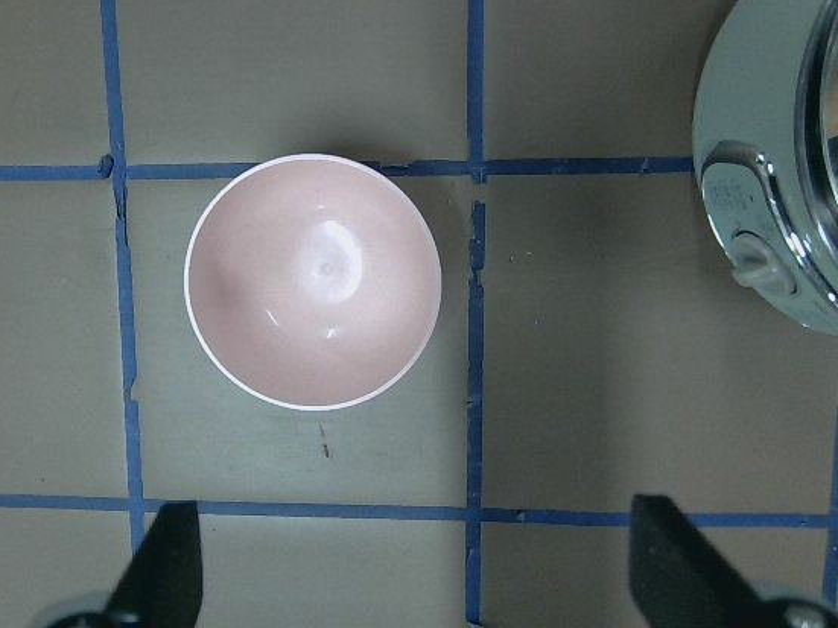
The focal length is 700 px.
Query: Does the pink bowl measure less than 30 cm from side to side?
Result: yes
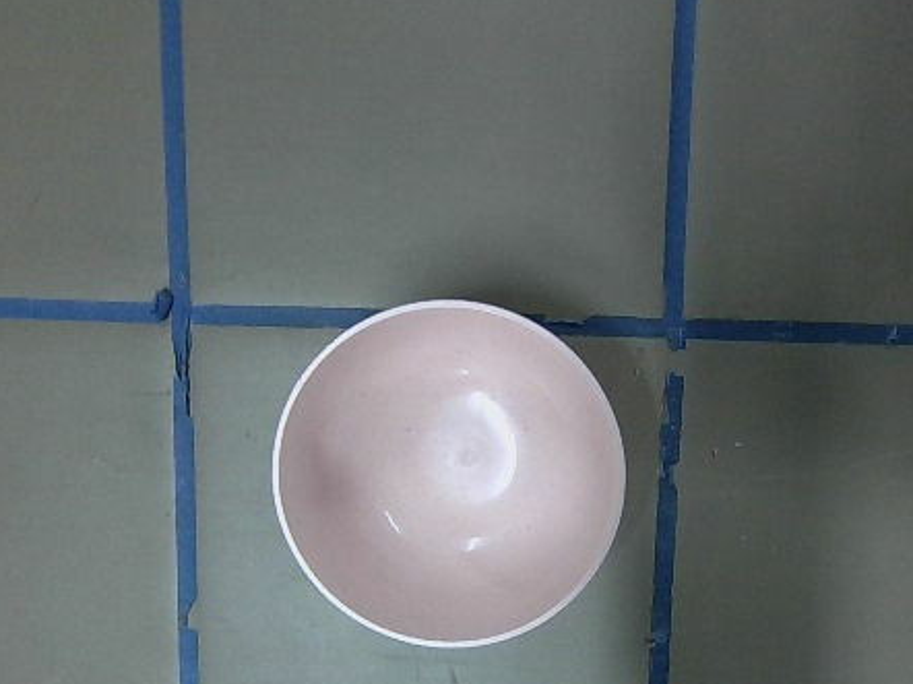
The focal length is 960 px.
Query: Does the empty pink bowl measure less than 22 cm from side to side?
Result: yes
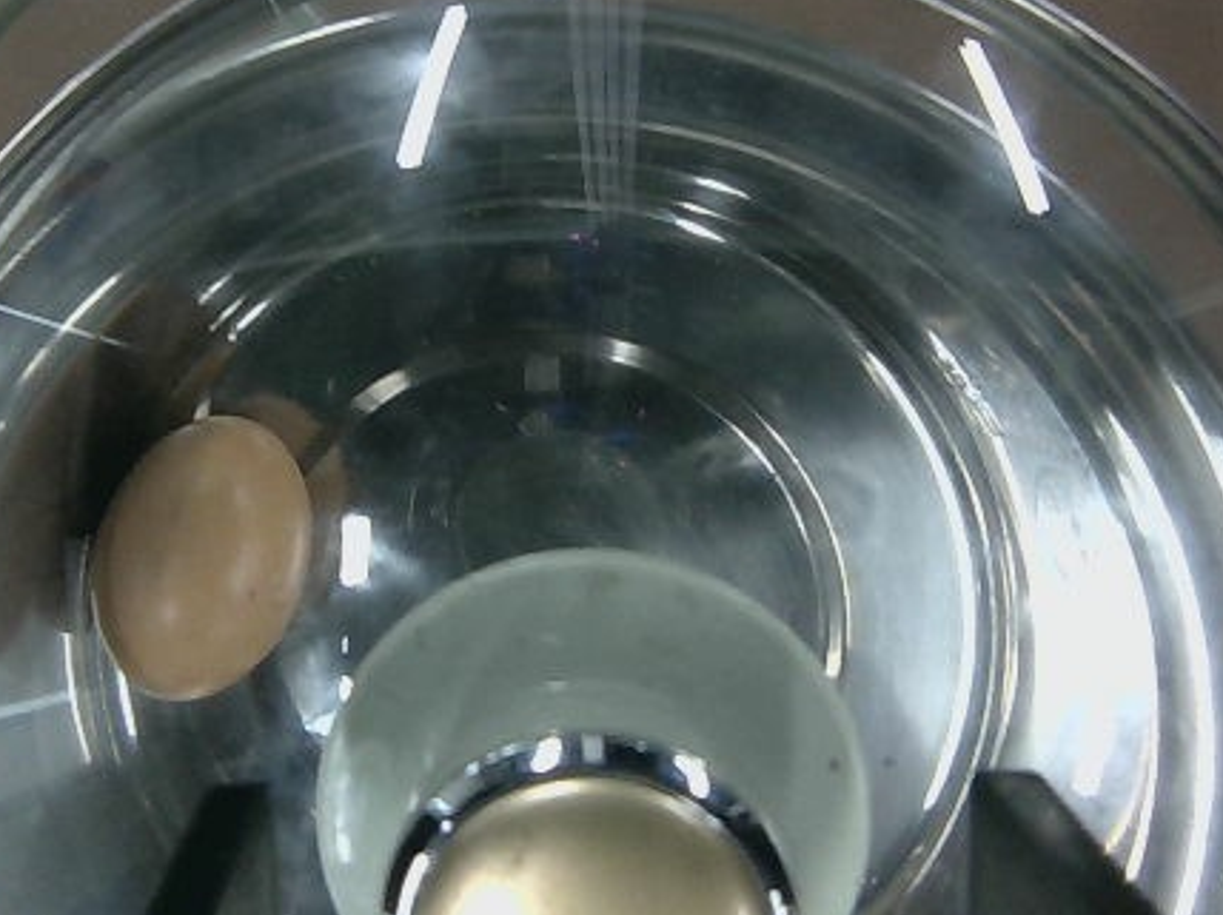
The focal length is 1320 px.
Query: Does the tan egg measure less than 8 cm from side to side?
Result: yes
